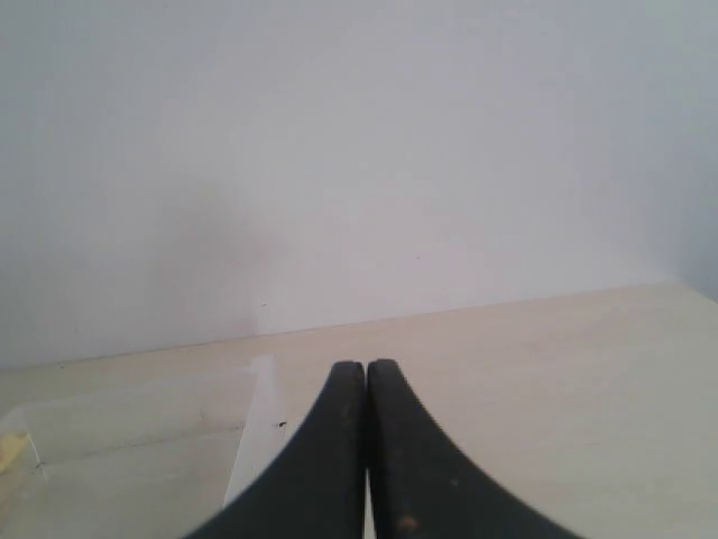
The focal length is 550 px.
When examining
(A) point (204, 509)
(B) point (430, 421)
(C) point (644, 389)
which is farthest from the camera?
(C) point (644, 389)

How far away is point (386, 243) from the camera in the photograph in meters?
0.691

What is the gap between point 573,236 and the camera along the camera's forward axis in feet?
2.306

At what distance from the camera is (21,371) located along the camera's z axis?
2.345 ft

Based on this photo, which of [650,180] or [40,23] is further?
[650,180]

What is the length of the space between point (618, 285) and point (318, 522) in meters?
0.754

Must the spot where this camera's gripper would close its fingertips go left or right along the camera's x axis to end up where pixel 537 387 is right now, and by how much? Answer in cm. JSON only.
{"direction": "right", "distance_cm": 17.7}

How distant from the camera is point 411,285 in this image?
2.344ft

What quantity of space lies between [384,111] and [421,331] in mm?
270

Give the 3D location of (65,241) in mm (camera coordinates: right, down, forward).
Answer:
(-348, -7, 666)

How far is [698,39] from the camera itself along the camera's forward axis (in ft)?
2.048

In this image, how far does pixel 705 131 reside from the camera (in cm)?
66.3

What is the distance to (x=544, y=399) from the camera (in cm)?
53.0

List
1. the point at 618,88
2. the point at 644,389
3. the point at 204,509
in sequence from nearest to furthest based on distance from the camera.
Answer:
the point at 204,509 < the point at 644,389 < the point at 618,88

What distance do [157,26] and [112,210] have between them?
0.708 ft

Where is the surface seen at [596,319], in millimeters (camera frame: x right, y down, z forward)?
(287, 86, 667)

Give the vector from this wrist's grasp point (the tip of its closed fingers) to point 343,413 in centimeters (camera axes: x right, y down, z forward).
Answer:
(-0.4, -0.6, -2.8)

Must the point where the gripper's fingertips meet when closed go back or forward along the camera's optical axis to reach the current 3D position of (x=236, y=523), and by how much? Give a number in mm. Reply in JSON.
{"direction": "back", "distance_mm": 56}

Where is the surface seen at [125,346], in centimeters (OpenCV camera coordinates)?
(-30.0, 12.8, 72.0)

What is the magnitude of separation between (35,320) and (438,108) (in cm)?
56.0

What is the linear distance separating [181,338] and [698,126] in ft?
2.253

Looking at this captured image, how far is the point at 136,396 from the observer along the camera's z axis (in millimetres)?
509

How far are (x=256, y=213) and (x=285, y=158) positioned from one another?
7.7cm

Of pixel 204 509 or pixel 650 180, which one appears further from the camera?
pixel 650 180

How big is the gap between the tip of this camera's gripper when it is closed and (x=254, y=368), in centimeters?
40.8

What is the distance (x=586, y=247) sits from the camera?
0.709m

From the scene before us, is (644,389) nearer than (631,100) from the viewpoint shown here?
Yes
